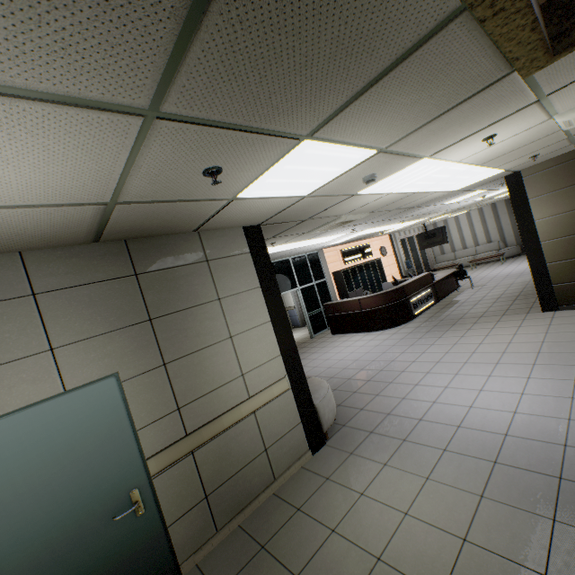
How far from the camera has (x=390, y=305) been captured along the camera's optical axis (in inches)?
358

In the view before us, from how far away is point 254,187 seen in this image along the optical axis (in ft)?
8.35

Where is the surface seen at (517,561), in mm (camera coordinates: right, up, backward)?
(1653, -1977, -2070)

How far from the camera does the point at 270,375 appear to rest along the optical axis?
12.4 feet

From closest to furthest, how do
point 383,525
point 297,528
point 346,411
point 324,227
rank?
point 383,525
point 297,528
point 346,411
point 324,227

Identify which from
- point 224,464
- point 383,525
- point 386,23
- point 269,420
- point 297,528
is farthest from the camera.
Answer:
point 269,420

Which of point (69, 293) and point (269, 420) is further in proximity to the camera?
point (269, 420)

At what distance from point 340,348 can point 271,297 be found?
17.5 feet

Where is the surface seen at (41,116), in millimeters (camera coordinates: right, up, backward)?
(-945, 658, -1105)

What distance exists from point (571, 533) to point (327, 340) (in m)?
8.09

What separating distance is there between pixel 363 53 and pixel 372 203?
13.0 ft

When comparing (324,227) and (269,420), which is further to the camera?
(324,227)

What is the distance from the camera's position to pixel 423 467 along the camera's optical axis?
319 centimetres

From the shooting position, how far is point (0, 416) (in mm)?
2125

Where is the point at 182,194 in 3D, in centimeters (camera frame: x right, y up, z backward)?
(-81, 72, -223)

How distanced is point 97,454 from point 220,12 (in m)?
2.99

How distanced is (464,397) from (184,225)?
453 cm

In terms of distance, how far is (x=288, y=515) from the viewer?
3.09 metres

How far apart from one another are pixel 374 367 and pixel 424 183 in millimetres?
3923

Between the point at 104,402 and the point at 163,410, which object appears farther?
the point at 163,410

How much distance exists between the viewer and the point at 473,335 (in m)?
6.57

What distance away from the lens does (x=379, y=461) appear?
3.48 meters

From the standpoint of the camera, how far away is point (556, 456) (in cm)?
282
